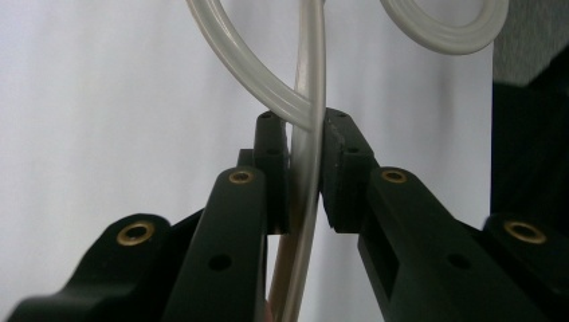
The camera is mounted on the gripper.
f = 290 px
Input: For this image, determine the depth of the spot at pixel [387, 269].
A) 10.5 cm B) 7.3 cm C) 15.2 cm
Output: B
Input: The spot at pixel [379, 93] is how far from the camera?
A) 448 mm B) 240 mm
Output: B
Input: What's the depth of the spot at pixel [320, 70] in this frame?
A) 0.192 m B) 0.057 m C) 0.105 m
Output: C
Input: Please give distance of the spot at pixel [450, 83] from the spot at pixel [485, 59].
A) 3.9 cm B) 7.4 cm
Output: A
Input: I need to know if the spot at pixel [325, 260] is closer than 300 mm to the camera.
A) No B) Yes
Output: B
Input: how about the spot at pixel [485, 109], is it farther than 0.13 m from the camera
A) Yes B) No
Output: A
